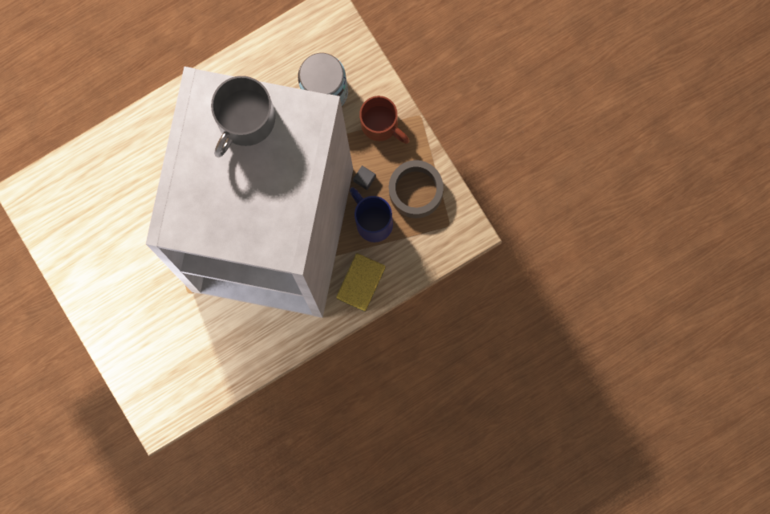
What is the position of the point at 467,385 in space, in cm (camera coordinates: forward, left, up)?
(412.3, -17.8, -27.7)

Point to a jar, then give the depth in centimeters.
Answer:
(323, 75), 342.0 centimeters

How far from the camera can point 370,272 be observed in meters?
3.486

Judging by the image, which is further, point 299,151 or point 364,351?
point 364,351

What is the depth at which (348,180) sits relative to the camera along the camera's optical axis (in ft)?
11.391

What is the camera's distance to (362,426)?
411.5 centimetres

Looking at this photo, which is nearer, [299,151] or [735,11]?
[299,151]

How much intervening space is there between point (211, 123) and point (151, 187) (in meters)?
0.628

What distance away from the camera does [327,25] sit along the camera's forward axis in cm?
357.8

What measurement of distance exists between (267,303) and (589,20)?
3.846 feet

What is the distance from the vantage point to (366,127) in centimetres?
347.1

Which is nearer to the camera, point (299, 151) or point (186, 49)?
point (299, 151)

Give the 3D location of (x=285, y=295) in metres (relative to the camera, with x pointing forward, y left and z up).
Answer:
(3.488, 0.182, -0.070)

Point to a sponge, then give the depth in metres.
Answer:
[361,282], 3.484 metres

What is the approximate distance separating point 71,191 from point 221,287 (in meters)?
0.338

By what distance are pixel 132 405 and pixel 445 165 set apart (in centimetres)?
72.6

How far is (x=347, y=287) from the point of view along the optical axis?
137.12 inches

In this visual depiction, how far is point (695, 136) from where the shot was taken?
4.190m

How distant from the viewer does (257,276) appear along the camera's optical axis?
10.497ft
